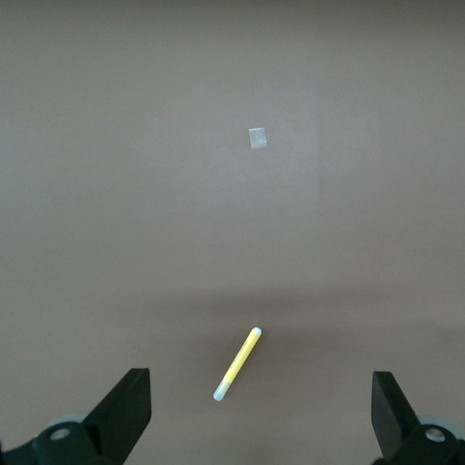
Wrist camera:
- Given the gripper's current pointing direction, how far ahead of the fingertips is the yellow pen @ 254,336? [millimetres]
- Approximately 408mm.
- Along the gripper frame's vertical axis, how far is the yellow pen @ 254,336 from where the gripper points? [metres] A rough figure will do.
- 0.13m down.
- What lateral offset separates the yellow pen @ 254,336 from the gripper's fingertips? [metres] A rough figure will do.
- 0.04m left.
